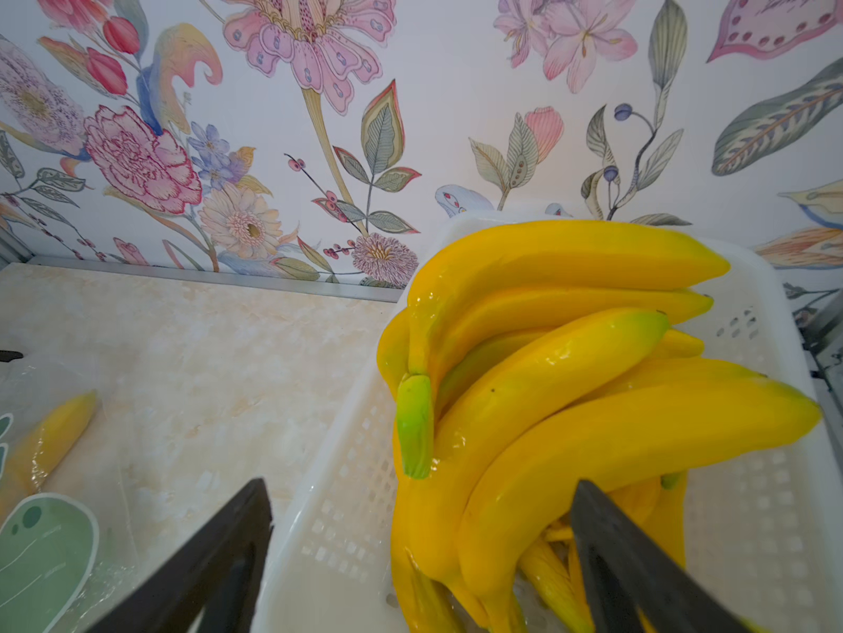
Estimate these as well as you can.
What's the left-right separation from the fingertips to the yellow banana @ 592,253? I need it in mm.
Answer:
right: 99
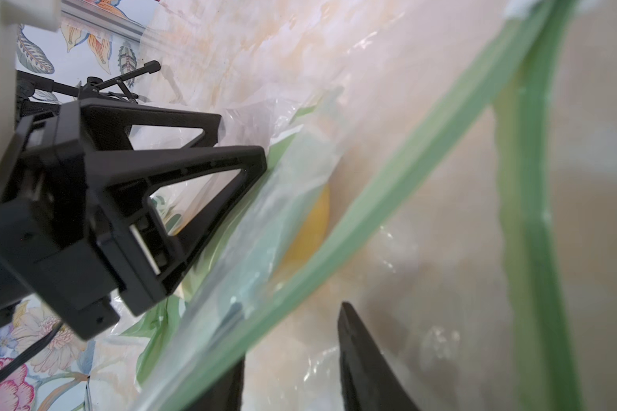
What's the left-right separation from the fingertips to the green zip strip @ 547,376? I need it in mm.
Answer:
right: 59
